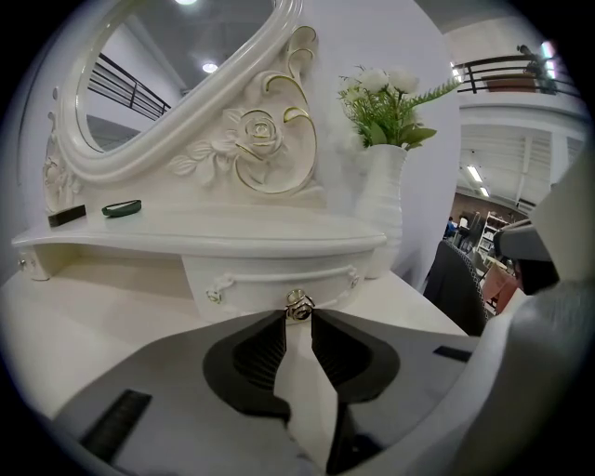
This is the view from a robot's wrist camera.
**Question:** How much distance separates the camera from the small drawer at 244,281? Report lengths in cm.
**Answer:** 9.3

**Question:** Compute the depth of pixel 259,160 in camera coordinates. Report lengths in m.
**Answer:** 0.171

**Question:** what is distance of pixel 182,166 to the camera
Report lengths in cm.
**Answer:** 15.2

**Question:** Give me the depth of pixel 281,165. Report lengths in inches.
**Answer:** 7.5

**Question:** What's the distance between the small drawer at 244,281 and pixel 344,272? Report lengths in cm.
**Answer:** 8.3

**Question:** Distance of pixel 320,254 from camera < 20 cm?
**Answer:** Yes

